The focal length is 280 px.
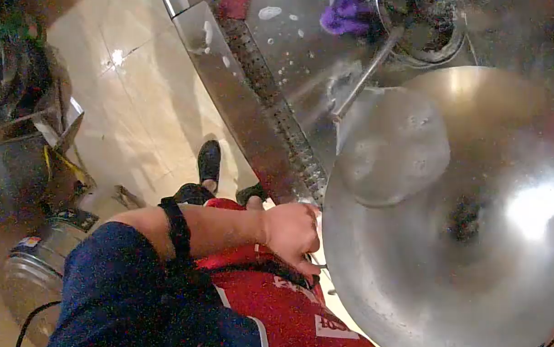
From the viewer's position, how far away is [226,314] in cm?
30.4

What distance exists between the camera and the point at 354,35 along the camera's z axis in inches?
21.59

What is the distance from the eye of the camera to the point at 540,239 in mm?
366

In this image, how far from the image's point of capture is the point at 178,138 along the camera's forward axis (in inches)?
49.18

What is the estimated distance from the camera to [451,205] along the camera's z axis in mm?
524

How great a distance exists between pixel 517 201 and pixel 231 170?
115.0 centimetres

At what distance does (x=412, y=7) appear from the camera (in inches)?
20.38

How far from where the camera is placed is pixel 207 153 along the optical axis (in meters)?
1.28

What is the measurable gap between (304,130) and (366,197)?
0.661 ft

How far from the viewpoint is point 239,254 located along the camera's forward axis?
0.38 metres

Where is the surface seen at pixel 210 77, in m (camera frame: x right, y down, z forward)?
(-0.136, -0.181, 0.514)

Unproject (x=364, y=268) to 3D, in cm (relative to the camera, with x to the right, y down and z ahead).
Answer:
(16.7, 19.3, 51.5)

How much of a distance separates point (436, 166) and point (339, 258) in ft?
0.96

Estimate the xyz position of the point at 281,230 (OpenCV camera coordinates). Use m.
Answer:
(0.005, 0.086, 0.421)

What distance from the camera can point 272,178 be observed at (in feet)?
1.99
